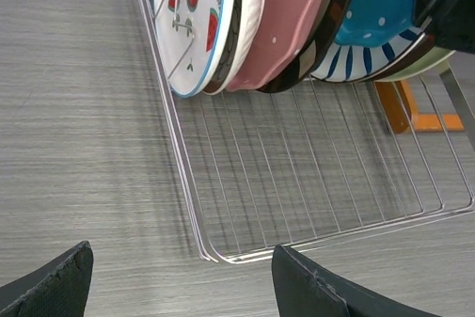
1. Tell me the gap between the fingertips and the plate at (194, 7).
11.2 inches.
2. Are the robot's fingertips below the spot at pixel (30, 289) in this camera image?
No.
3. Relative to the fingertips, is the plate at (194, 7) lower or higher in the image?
Higher.
